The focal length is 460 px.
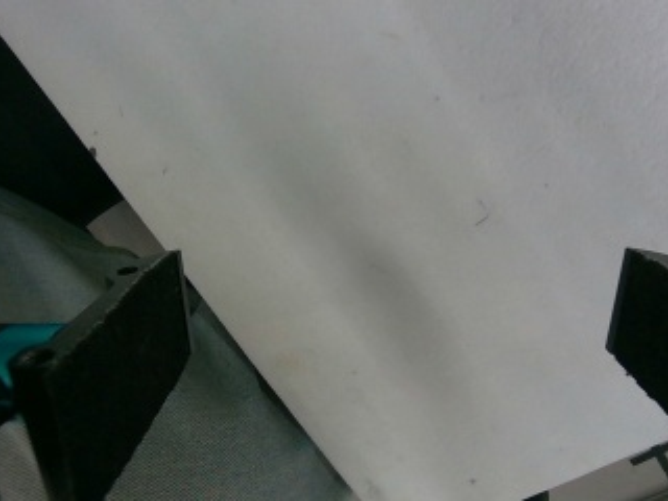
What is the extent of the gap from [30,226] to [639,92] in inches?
10.86

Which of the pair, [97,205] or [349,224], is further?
[97,205]

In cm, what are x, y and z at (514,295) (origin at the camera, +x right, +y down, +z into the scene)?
(6.1, 1.5, 15.1)

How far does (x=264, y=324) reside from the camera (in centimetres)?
16.6

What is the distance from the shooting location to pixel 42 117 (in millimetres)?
281

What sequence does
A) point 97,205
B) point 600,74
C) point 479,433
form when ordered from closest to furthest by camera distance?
point 600,74 → point 479,433 → point 97,205

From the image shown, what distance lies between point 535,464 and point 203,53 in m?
0.18

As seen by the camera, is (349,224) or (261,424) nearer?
(349,224)

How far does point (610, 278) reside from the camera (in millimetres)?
145

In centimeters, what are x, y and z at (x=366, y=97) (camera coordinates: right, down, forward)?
(1.0, -4.9, 14.3)

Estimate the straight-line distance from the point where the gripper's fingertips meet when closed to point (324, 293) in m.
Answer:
0.05

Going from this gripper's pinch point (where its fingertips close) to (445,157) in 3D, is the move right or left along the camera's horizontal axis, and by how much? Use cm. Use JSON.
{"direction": "right", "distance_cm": 2.3}

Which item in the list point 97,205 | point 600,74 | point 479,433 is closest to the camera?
point 600,74

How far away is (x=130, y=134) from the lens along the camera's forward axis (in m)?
0.16

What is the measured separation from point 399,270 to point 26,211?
0.22 meters

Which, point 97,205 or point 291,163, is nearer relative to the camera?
point 291,163

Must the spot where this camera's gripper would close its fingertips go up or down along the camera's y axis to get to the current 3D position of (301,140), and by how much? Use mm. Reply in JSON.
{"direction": "up", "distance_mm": 42}

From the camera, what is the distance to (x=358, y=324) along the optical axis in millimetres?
161

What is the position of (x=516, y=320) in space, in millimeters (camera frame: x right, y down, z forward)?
(63, 24, 153)

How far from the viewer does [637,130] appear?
0.440ft

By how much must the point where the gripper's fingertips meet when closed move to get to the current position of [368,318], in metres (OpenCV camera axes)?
(-0.001, 0.017, 0.048)

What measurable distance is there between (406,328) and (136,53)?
5.07 inches

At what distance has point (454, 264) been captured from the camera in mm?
151

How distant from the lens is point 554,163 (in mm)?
140

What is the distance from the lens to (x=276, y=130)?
14.9 centimetres

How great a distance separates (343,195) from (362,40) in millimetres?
48

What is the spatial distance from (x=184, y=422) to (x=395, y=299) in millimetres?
101
